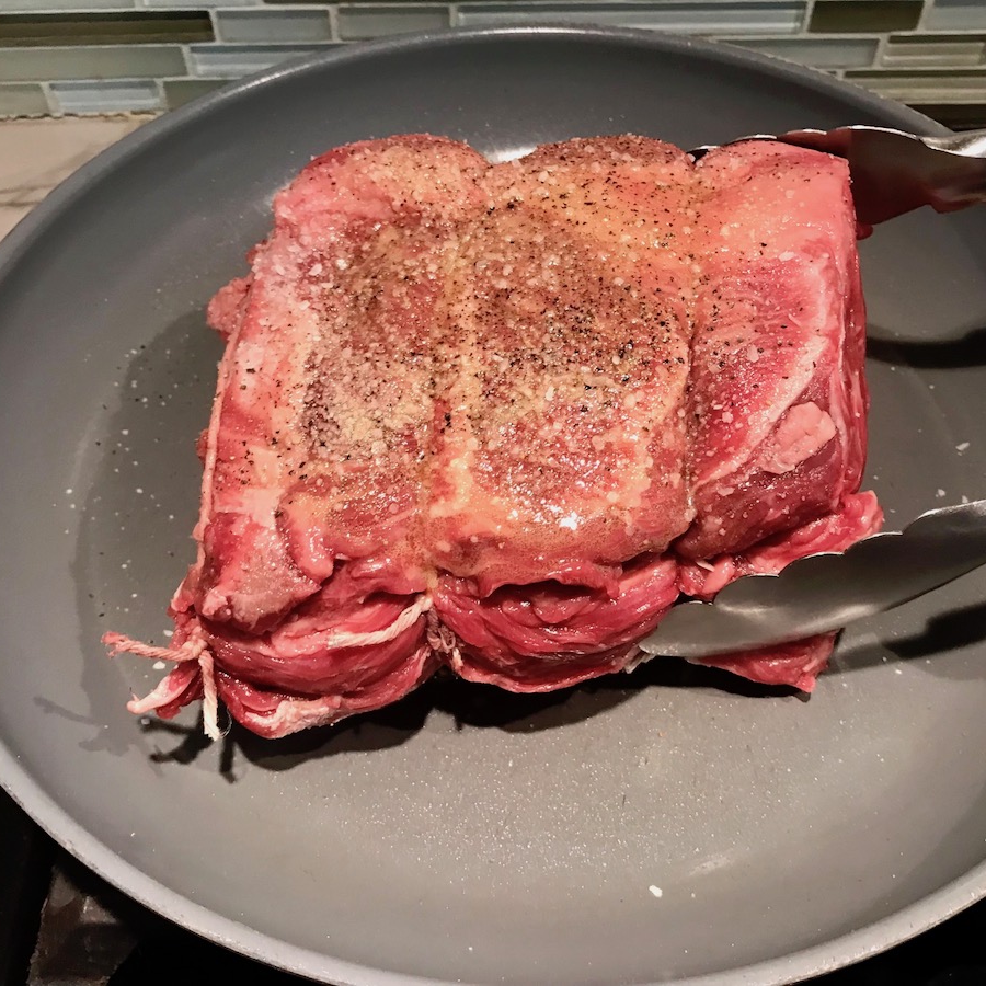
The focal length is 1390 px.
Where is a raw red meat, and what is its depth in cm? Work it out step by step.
Position in the image: (516, 420)
Edge pixels: (111, 635), (852, 251)
Size in the image = sqrt((852 - 111)**2 + (635 - 251)**2) = 835 px
Real size ~ 21.0 cm
Distance from the camera = focal length * real size / size in the image = 1390 * 21.0 / 835 = 35.0 cm
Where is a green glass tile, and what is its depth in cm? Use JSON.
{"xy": [71, 64], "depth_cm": 49.9}
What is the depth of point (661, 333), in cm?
35.1
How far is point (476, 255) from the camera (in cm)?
36.8
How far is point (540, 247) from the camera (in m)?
0.37
